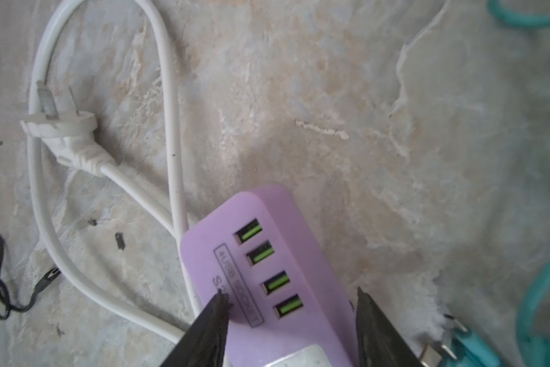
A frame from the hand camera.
For the plug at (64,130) versus the power strip in the camera frame, the vertical direction is up.
In this photo, the way the plug must go, left or right, to reach the power strip is right.
the plug is the destination; in depth from the camera, the power strip goes farther
